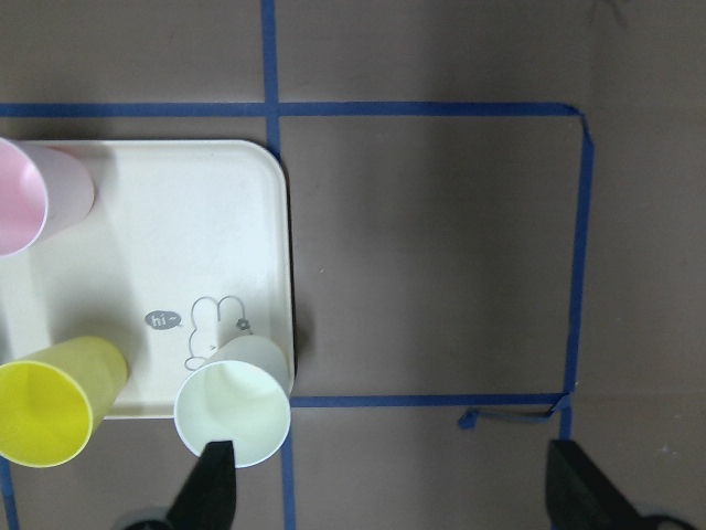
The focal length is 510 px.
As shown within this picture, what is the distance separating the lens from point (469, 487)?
0.449 metres

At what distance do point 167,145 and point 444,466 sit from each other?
0.347 meters

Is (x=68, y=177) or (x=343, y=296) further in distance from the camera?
(x=343, y=296)

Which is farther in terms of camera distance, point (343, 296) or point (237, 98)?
point (343, 296)

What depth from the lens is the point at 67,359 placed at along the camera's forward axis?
34.6 centimetres

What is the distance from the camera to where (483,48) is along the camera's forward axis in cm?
37.2

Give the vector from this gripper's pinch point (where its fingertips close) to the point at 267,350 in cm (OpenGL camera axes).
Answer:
(-7.8, -0.5, -22.1)

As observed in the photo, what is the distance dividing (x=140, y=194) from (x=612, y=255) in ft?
1.216

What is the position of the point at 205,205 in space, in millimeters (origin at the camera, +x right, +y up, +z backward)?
(-114, 47, -389)

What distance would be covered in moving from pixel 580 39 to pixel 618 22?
0.096 ft

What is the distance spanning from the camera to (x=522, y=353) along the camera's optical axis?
424 mm

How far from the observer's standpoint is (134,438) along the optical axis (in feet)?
1.414

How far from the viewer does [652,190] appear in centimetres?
39.8

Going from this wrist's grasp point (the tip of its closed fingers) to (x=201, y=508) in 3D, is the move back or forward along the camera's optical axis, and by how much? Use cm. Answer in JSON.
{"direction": "back", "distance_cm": 4.8}

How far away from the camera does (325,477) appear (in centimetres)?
44.4

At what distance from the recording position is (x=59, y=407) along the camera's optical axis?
38.6cm

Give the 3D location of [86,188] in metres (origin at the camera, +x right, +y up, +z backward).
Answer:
(-0.193, 0.056, -0.366)

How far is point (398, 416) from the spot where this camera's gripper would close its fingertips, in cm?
28.3

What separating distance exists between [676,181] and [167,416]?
447 mm

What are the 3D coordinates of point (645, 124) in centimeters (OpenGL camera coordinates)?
(22.0, 10.8, -38.7)

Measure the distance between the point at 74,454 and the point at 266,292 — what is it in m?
0.170

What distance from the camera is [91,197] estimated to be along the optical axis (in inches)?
14.67

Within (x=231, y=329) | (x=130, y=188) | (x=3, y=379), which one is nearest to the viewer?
(x=3, y=379)

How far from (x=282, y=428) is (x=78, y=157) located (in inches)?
9.77

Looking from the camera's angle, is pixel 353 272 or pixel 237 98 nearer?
pixel 237 98

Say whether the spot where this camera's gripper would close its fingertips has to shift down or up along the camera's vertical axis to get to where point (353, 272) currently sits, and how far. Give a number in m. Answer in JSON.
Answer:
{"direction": "up", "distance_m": 0.053}

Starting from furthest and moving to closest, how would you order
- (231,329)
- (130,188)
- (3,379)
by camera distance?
(231,329) → (130,188) → (3,379)
